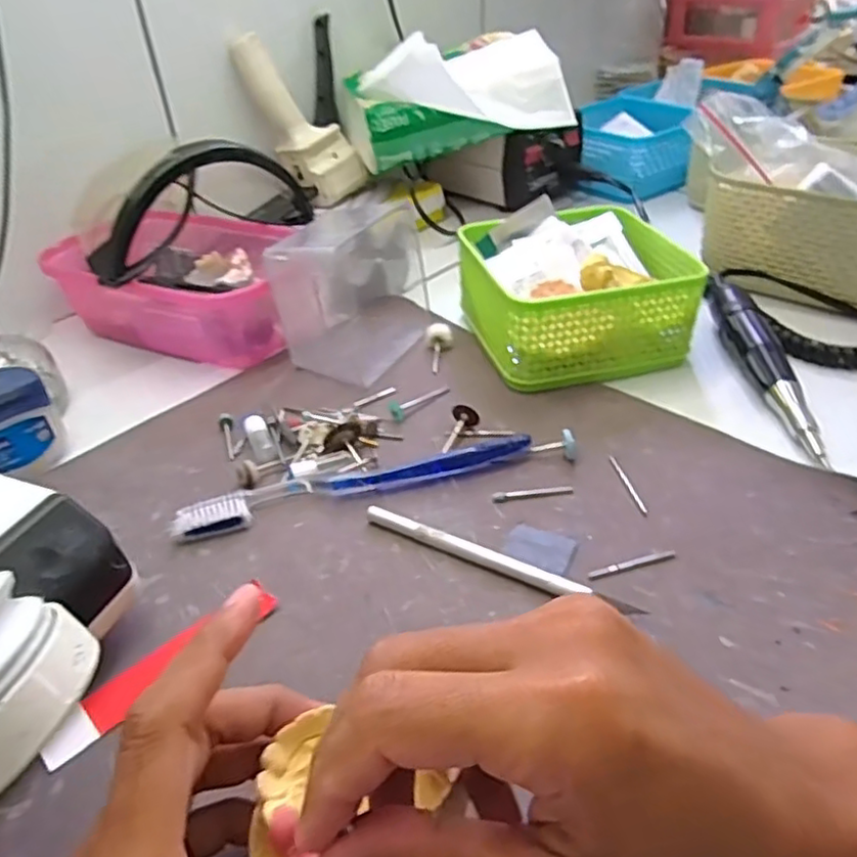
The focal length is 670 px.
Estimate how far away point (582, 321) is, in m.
0.43
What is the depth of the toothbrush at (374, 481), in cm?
35.9
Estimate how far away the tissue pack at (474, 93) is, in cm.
58.6
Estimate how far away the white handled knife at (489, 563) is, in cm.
31.2
